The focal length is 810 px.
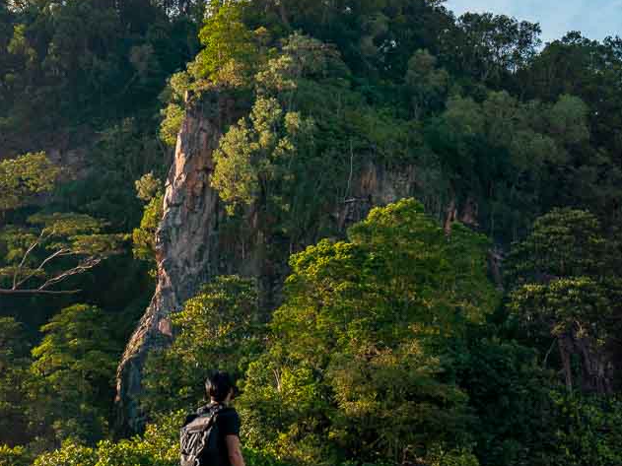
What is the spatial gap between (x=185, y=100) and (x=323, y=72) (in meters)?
6.80

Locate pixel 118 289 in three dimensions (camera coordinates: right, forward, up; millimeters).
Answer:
(-9483, 39427, -2765)

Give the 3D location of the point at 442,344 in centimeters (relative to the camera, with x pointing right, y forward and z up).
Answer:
(380, 2407, -326)

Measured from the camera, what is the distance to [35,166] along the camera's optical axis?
3182 centimetres

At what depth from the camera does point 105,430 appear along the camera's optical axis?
94.6ft

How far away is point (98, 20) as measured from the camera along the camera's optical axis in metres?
47.5

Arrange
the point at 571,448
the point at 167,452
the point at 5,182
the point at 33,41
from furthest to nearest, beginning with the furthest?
1. the point at 33,41
2. the point at 5,182
3. the point at 571,448
4. the point at 167,452

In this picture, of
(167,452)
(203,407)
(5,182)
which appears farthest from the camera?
(5,182)

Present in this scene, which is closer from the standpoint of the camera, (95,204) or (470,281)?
(470,281)

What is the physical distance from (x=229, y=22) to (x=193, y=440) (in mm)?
31955

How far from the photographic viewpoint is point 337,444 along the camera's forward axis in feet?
71.8

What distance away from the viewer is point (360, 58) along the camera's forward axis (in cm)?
4591

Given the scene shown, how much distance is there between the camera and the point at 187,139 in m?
34.2

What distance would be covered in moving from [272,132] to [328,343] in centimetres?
1189

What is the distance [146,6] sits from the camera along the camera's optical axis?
51.4 m

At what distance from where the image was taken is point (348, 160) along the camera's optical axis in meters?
34.1

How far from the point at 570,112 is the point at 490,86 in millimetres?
7731

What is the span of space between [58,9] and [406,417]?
36.1 m

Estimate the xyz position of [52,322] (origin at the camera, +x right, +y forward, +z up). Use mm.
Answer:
(-10273, 31552, -3562)

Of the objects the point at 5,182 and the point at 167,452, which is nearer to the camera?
the point at 167,452

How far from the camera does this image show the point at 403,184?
35.3 metres

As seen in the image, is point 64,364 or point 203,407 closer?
point 203,407

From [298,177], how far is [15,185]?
1132cm
